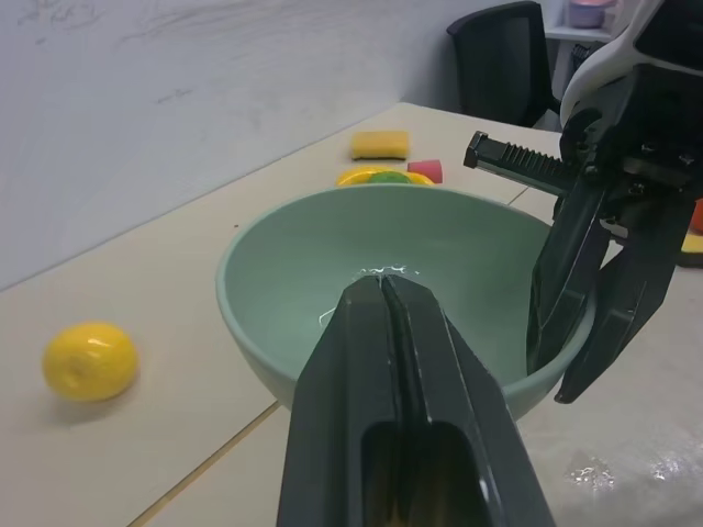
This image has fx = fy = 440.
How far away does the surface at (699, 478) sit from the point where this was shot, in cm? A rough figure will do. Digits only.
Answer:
28
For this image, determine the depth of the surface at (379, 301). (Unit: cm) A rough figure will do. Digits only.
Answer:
8
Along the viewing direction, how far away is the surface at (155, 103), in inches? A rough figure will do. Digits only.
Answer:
22
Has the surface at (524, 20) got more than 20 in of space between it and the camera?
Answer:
yep
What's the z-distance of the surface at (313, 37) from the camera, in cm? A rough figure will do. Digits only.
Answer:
69
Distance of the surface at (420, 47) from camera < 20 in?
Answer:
nope
